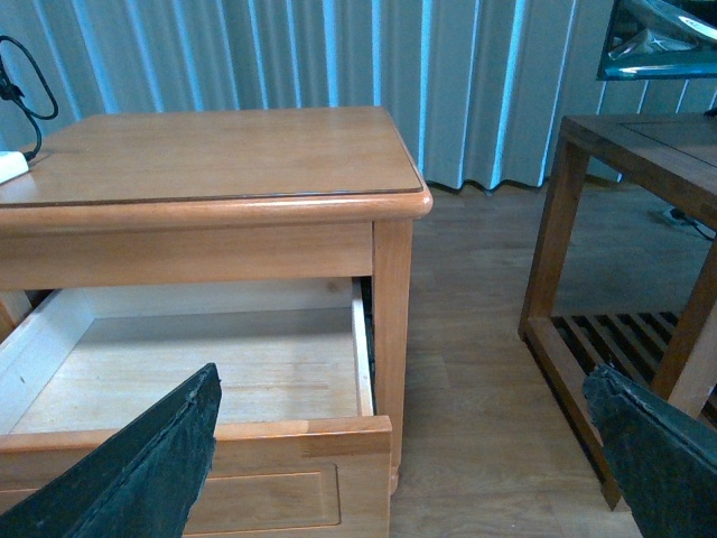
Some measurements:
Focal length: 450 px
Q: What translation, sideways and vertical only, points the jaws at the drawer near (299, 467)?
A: Left 50 mm, down 201 mm
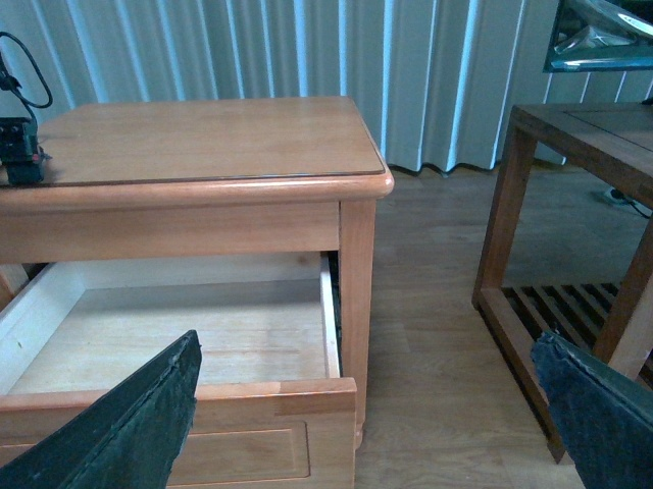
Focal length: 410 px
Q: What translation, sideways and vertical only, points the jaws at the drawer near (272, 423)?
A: Left 50 mm, down 199 mm
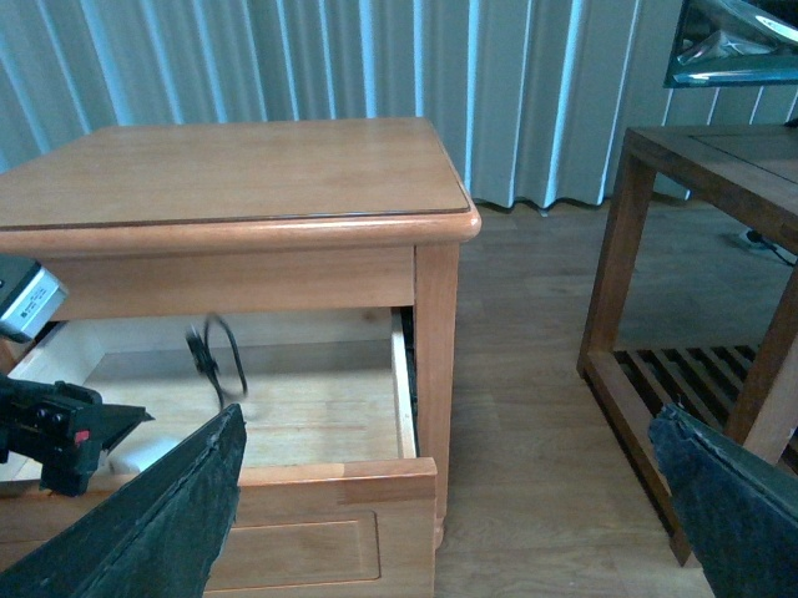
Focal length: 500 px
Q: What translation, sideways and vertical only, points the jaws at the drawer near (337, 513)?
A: Left 47 mm, down 195 mm
